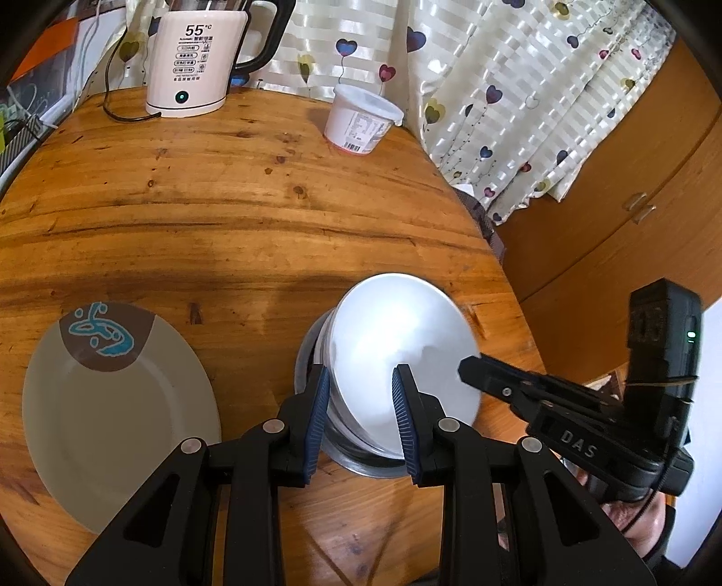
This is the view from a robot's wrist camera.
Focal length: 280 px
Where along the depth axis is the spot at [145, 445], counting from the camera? 10.8 centimetres
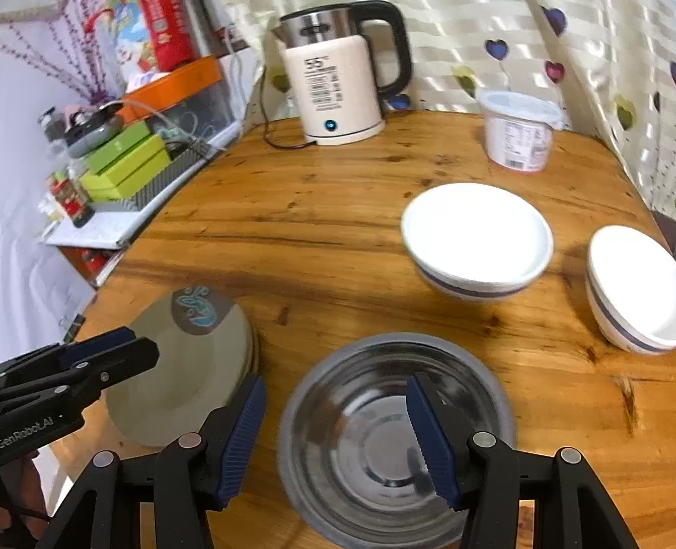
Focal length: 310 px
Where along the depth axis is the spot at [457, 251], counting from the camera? 23.0 centimetres
